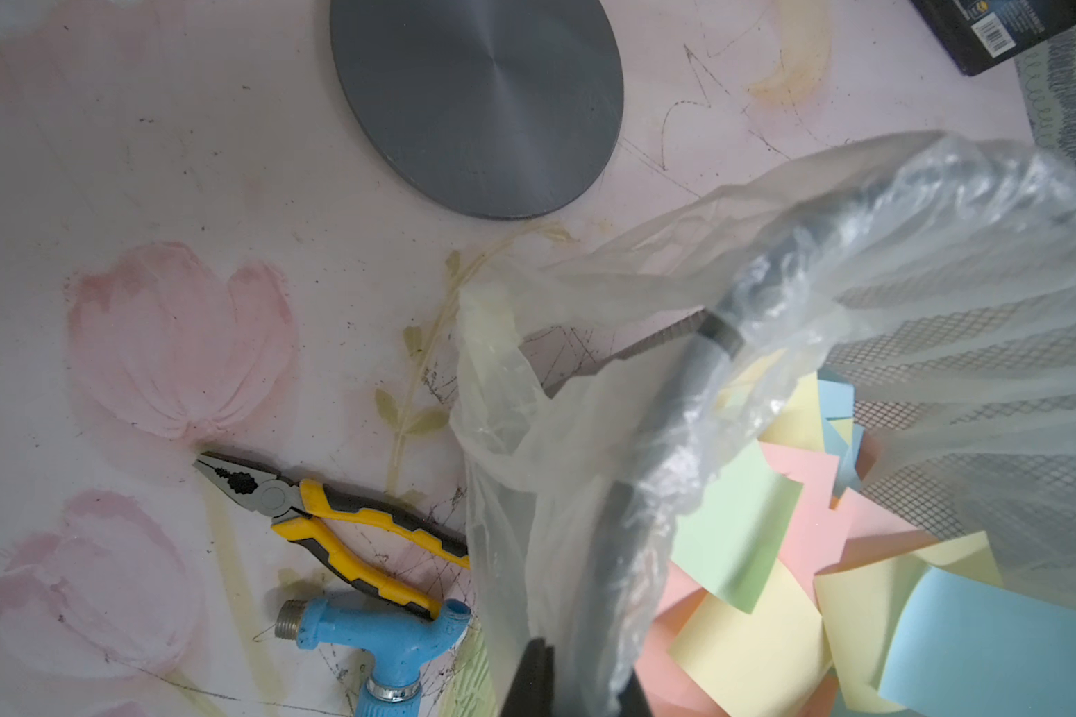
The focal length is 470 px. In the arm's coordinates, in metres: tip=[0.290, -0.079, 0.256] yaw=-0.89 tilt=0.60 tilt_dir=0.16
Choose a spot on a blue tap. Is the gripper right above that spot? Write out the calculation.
Blue tap: pixel (379, 644)
Going straight down, the gripper lands at: (469, 503)
Gap right in the image ≈ -0.050 m
Gap up in the image ≈ -0.081 m
Image right, in the arm's axes = (cos(yaw), sin(yaw)) = (cos(-0.89), sin(-0.89)) = (0.629, -0.777)
Image up, in the arm's axes = (-sin(yaw), cos(yaw)) = (0.777, 0.629)
Move = gap right × image right + gap up × image up = -0.050 × (0.629, -0.777) + (-0.081) × (0.777, 0.629) = (-0.094, -0.012) m
Target = tip + move = (0.290, -0.079) + (-0.094, -0.012) = (0.196, -0.091) m
Distance to move = √((-0.094)² + (-0.012)²) = 0.095 m
Lined up (within 0.02 m)? 0.095 ≥ 0.02, so no
